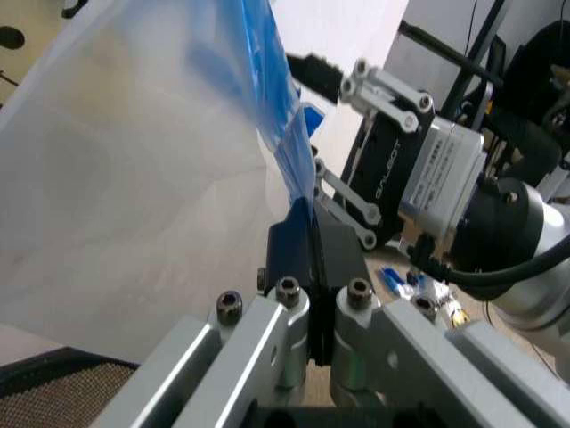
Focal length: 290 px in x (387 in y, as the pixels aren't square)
distance the spot at (x=374, y=146) and the spot at (x=367, y=194)
[A] 22.1 cm
[B] 2.5 cm
[C] 10.7 cm
[D] 5.2 cm
Answer: B
Which object lies further away from the lens, the spot at (x=451, y=170) or the spot at (x=374, y=146)?
[A] the spot at (x=374, y=146)
[B] the spot at (x=451, y=170)
Answer: A
Camera-to-spot at (x=347, y=67) range?
[A] 30.9 cm
[B] 53.0 cm
Answer: B
what is distance of the spot at (x=367, y=194) to the camera
[A] 31.0 cm
[B] 20.2 cm
Answer: B
How much farther from the camera is the spot at (x=335, y=30) than the spot at (x=420, y=140)?
[A] 28.7 cm
[B] 41.2 cm
[C] 20.1 cm
[D] 14.0 cm
Answer: A
Estimate how far from the lens the spot at (x=307, y=219) is.
[A] 27.0 cm
[B] 12.6 cm
[C] 2.7 cm
[D] 5.8 cm
Answer: B
